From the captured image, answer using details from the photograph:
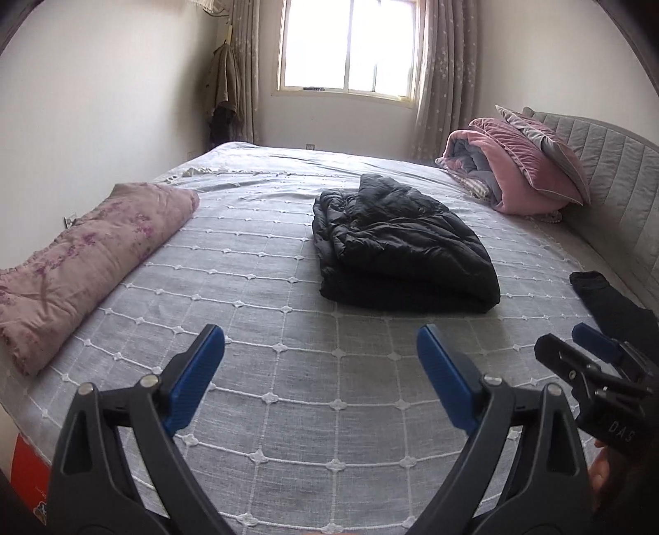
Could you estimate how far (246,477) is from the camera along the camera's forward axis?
0.173m

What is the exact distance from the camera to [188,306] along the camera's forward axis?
1.164 ft

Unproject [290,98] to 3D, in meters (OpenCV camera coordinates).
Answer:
(-0.271, -1.538, 2.021)

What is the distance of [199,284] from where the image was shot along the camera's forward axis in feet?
1.308

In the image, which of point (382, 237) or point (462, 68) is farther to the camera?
point (462, 68)

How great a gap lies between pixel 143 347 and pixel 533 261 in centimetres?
92.8

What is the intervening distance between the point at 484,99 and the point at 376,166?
1.776 meters

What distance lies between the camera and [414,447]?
0.668ft

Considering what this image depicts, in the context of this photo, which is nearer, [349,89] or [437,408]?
[437,408]

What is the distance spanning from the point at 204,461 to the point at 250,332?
0.184 metres

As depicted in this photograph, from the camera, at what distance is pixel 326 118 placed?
2145 mm

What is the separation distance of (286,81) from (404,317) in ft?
8.061

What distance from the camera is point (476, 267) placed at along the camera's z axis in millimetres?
357

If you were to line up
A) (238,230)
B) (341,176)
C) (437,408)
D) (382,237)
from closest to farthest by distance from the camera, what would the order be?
(437,408) < (382,237) < (238,230) < (341,176)

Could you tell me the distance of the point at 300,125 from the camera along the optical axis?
217.5cm

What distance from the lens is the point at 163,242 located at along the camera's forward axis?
0.488 m

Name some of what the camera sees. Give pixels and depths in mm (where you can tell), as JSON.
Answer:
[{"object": "grey headboard", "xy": [609, 181]}, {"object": "pink floral folded quilt", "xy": [86, 263]}, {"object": "grey bedspread", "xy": [288, 370], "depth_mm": 283}]

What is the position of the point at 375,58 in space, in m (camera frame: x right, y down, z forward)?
(0.537, -1.985, 1.845)
